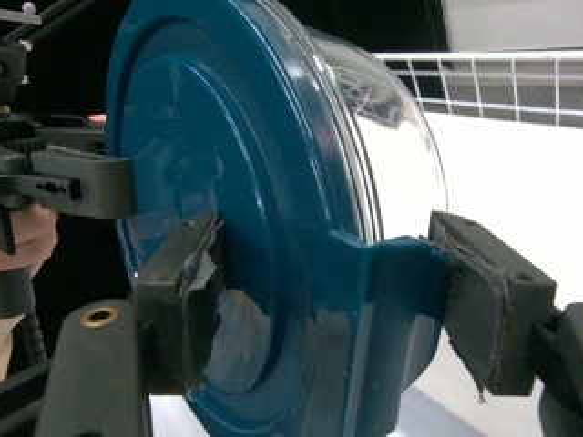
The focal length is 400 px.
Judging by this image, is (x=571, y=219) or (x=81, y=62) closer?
(x=571, y=219)

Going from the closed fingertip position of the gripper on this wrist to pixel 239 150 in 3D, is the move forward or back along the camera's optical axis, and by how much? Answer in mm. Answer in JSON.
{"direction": "back", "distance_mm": 26}

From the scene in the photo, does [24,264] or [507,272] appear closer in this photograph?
[507,272]

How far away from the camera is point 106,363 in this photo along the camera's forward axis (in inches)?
2.14

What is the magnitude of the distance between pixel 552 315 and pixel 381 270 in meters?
0.032

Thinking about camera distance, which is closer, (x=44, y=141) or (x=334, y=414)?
(x=334, y=414)

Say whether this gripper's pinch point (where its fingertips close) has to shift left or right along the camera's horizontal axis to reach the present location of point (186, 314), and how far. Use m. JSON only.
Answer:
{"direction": "left", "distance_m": 0.027}

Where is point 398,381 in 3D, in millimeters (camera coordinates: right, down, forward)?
(21, 32, 77)

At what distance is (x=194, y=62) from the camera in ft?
0.322

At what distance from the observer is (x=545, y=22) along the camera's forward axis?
1506mm

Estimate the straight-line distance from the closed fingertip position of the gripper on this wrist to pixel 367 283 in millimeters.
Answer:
45

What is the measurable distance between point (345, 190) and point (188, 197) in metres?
0.060

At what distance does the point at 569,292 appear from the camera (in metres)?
0.362

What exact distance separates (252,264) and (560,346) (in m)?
0.060

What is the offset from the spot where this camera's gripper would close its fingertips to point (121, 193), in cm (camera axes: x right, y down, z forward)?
(-8.1, -1.7, 5.6)

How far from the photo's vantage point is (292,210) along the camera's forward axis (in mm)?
79

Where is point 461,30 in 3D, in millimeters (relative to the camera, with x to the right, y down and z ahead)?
(753, -834, 1740)

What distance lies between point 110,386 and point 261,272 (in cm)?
4.2

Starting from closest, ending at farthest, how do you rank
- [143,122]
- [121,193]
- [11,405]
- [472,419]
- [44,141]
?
[11,405], [143,122], [121,193], [44,141], [472,419]

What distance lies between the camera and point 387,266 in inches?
2.68

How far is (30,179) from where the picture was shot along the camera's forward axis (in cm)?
14.6

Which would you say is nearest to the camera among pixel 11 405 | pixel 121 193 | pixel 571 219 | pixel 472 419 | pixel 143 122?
pixel 11 405

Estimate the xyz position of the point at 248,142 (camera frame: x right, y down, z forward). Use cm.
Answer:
(-0.9, -1.6, 8.5)

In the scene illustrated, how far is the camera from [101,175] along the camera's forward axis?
5.85 inches

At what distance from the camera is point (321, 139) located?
0.239 feet

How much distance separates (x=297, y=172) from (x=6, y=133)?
0.204m

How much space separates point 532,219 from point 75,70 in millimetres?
1028
